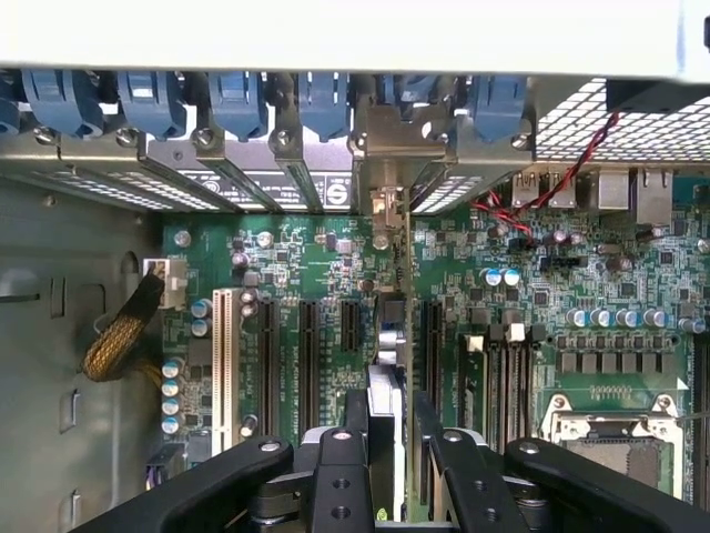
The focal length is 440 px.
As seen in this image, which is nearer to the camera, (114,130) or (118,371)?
(114,130)

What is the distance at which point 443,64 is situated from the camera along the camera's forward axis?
7.1cm

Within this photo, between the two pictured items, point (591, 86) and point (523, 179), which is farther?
point (523, 179)

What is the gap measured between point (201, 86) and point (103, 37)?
3.8cm

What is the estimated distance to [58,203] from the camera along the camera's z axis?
0.15 metres

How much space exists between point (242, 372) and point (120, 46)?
17.6cm

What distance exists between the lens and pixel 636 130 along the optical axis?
0.15 metres

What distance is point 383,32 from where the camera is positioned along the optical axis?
0.07 metres

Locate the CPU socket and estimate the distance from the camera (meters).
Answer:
[610, 438], 0.222 meters

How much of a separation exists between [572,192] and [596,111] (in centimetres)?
8.4

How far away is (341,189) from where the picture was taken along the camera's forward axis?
8.78 inches

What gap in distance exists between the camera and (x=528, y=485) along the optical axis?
0.10 metres

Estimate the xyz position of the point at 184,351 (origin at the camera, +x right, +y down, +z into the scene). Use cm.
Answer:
(-8.6, 4.0, 22.0)

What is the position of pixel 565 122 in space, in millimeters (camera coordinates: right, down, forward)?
(68, -48, 140)

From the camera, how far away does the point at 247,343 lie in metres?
0.22

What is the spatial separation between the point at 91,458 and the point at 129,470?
3.1 cm

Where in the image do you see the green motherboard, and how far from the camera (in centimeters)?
[300, 255], 22.3 centimeters

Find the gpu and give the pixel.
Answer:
(388, 347)

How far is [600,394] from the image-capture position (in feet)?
0.73

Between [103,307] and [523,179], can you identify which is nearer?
[103,307]
